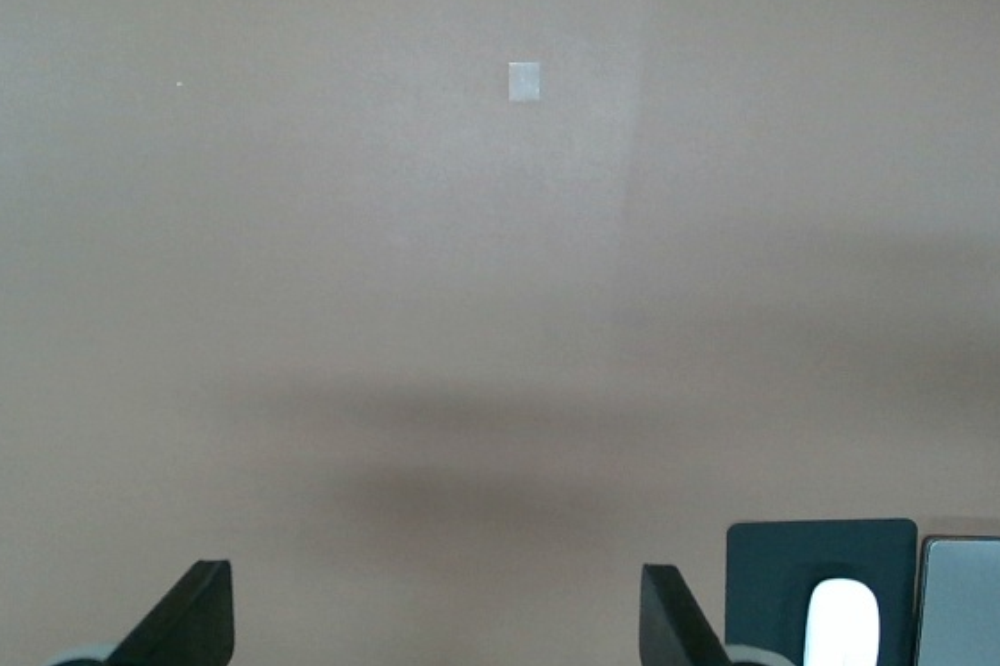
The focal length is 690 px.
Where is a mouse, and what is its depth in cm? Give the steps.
Position in the image: (843, 620)
Opposite edges: (806, 641), (879, 641)
Size in the image = 879 - 806 = 73 px
Physical size ≈ 6.1 cm
Depth = focal length · physical size / size in the image = 690 · 6.1 / 73 = 57.7 cm
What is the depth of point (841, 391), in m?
0.573
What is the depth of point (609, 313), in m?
0.570
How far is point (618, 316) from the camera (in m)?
0.571
